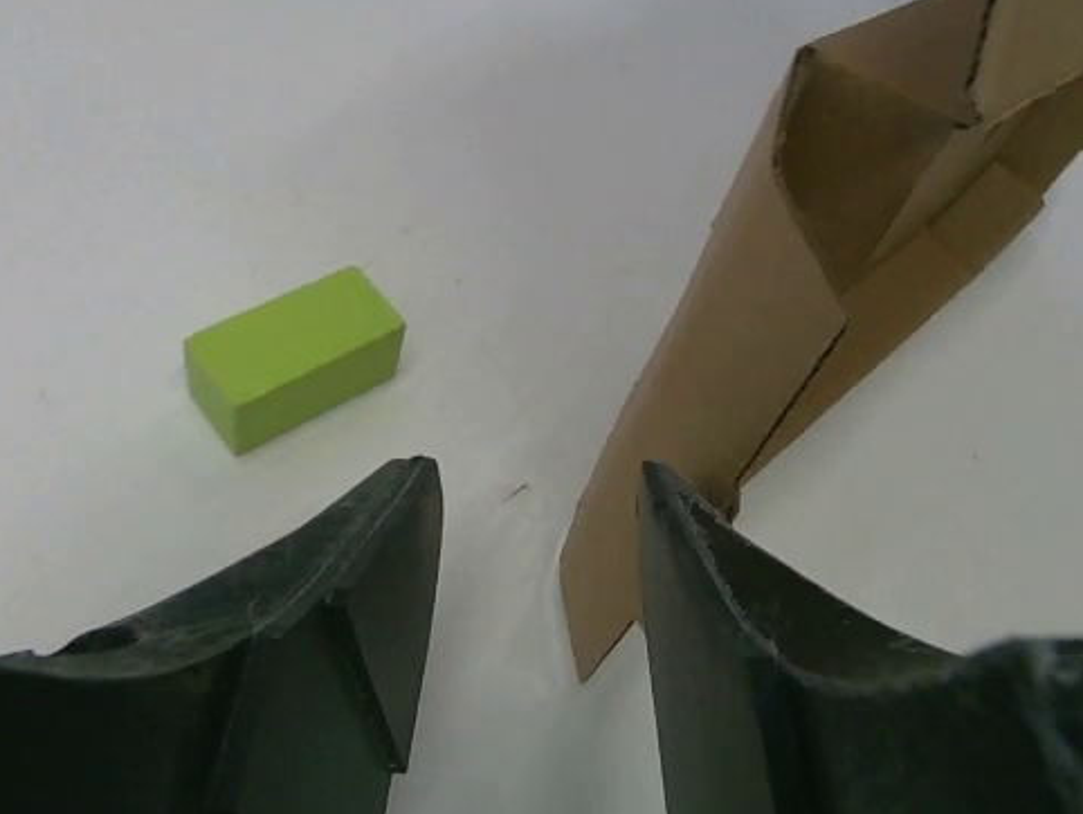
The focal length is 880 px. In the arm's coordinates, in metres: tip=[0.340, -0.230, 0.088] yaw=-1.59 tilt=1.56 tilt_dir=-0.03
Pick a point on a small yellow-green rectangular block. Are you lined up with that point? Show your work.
Small yellow-green rectangular block: at (293, 358)
Going straight down, the gripper lands at: (465, 649)
Offset right in the image: about -0.052 m
Offset up in the image: about 0.059 m
Image right, in the arm's axes = (cos(yaw), sin(yaw)) = (cos(-1.59), sin(-1.59)) = (-0.019, -1.000)
Image up, in the arm's axes = (-sin(yaw), cos(yaw)) = (1.000, -0.019)
Move = offset right * image right + offset up * image up = -0.052 * (-0.019, -1.000) + 0.059 * (1.000, -0.019) = (0.060, 0.051) m
Target = tip + move = (0.340, -0.230) + (0.060, 0.051) = (0.400, -0.179) m
Length of the move = sqrt(0.060^2 + 0.051^2) = 0.079 m
Lined up (within 0.02 m)? 0.079 >= 0.02, so no
